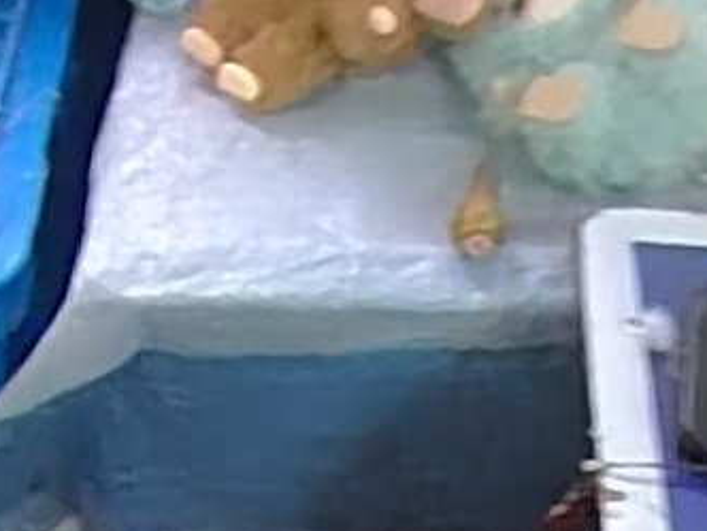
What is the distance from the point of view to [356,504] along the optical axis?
61.1 cm

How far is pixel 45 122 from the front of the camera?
651 millimetres

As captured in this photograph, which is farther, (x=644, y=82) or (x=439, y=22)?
(x=439, y=22)

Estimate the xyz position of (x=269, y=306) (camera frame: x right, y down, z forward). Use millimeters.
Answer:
(-33, 16, 564)

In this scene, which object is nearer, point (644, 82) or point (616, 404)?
point (616, 404)

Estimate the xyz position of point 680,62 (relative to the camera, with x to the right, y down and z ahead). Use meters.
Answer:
(0.128, -0.080, 0.572)

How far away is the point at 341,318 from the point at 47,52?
0.22 metres

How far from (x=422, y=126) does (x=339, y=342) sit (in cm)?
12.3

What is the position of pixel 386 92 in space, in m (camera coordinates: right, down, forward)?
(0.015, -0.078, 0.646)

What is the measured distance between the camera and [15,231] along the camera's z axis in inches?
22.83

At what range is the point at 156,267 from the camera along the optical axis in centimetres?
56.6

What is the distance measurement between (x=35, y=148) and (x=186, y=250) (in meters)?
0.11

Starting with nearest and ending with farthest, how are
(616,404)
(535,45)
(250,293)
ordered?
(616,404) → (250,293) → (535,45)

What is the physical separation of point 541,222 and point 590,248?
0.211 ft

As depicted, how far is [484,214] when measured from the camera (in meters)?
0.56

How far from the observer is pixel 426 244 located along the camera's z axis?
57.8 cm

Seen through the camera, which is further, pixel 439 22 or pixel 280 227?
pixel 439 22

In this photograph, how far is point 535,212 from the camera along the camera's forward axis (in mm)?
602

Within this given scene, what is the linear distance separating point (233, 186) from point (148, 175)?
0.135 ft

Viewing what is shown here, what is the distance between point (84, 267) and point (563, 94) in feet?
0.68

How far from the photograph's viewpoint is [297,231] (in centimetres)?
57.7

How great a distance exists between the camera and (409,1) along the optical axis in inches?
25.10

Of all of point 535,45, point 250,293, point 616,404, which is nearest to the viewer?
point 616,404
